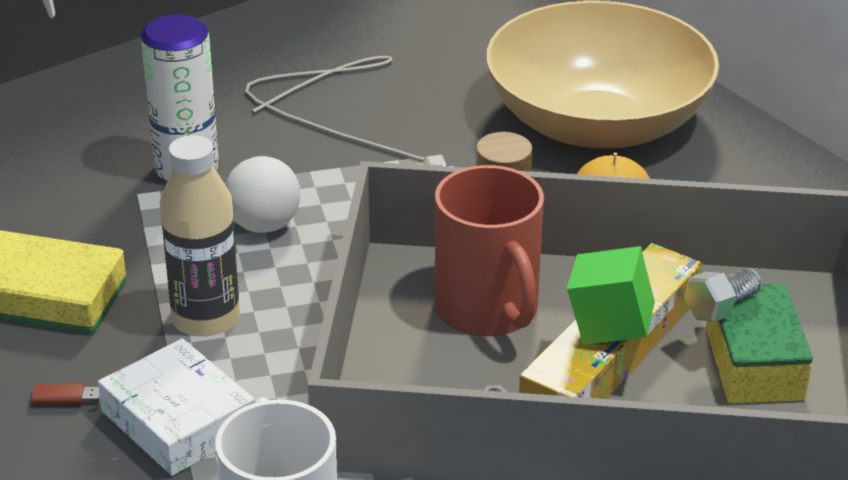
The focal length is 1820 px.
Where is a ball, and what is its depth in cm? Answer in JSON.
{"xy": [263, 194], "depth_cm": 140.0}
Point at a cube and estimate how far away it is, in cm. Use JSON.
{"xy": [611, 295], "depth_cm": 123.7}
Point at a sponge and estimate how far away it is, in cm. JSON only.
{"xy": [762, 349], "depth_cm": 125.9}
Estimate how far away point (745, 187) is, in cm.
136.1
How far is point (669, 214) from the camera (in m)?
1.38
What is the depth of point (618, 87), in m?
1.61
